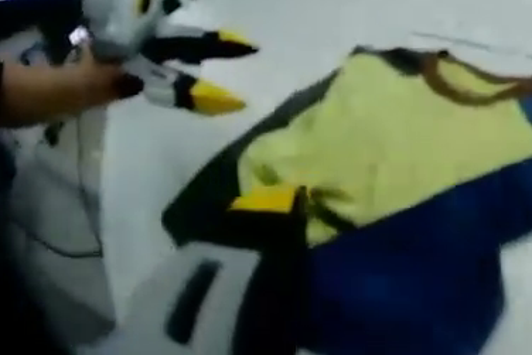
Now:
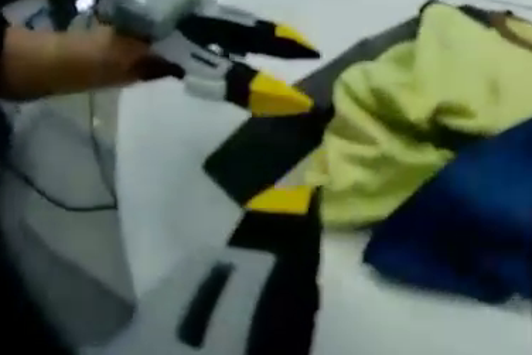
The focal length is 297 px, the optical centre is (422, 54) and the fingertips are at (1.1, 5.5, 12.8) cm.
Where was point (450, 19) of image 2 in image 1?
[367, 72]
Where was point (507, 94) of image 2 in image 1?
[415, 163]
